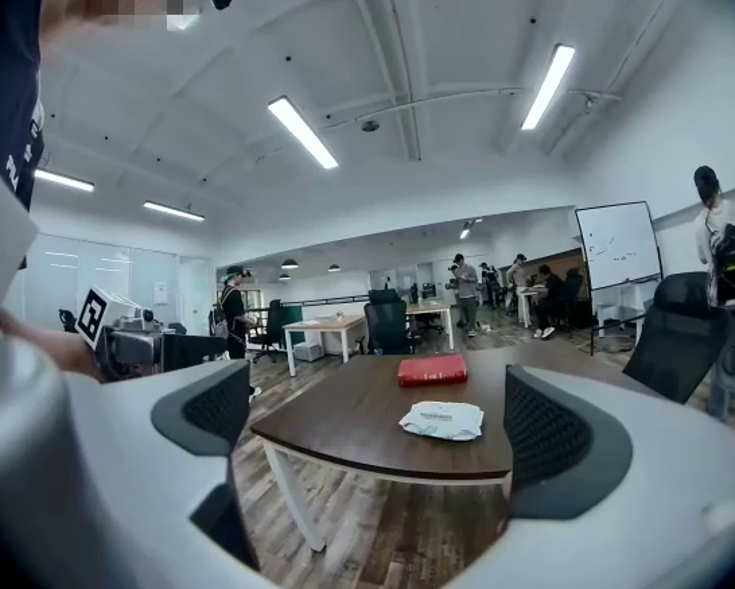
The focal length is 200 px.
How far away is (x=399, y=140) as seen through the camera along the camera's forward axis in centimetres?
292.3

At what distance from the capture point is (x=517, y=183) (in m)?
2.748

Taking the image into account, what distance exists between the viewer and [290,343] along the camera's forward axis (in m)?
3.059

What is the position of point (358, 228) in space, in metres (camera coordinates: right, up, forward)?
(-0.171, 1.247, 3.715)

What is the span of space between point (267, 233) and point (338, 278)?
2.246 metres

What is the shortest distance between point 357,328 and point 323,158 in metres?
2.500

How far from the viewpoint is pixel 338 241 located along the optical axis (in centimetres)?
394.3

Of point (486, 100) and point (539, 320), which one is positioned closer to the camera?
point (486, 100)

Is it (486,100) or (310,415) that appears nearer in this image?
(310,415)

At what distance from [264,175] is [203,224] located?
2.579 metres

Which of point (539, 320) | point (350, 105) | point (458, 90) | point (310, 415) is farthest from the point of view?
point (539, 320)

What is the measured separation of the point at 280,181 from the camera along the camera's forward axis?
3.921m

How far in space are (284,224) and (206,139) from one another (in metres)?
2.300

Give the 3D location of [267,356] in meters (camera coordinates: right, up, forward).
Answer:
(-2.224, -1.413, 4.276)

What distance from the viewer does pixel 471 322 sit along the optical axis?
13.851 ft

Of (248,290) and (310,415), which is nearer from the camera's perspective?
(310,415)

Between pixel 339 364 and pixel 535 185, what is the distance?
467.7 cm

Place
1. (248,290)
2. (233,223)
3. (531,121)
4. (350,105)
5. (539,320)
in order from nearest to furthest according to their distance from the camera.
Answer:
(531,121)
(350,105)
(539,320)
(233,223)
(248,290)

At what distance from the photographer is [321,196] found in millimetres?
3889

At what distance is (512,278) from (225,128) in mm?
6473

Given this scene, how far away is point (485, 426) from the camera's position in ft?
1.538

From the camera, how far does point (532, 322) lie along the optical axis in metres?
3.768

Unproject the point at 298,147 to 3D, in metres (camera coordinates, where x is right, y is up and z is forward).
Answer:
(-1.248, 2.539, 2.937)
